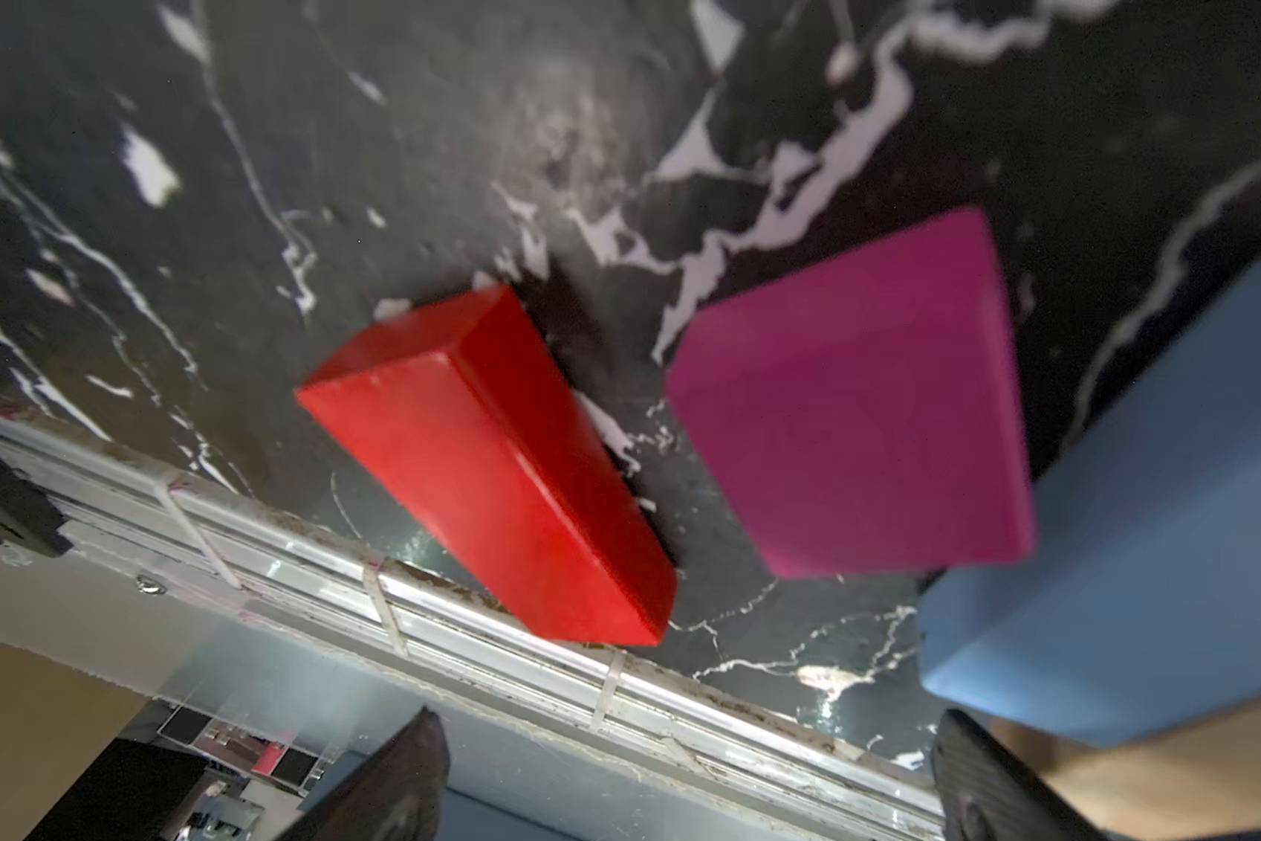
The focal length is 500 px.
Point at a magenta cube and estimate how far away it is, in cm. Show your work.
Location: (844, 392)
Opposite edges: (683, 422), (1017, 381)
Size in pixels = √((1017 − 683)² + (422 − 381)²) = 337 px
Actual size ≈ 2.9 cm
Distance from the camera = focal length × actual size / size in pixels = 500 × 2.9 / 337 = 4.3 cm
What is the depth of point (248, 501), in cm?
14.1
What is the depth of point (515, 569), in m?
0.083
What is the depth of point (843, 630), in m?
0.099
